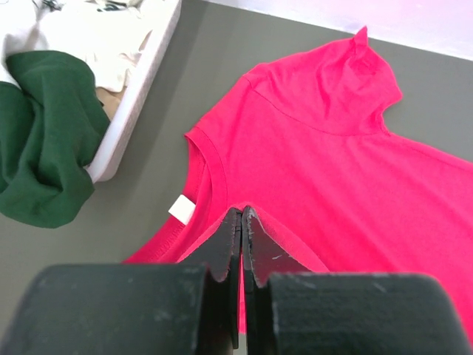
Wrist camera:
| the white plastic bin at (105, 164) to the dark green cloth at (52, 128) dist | 50 millimetres |
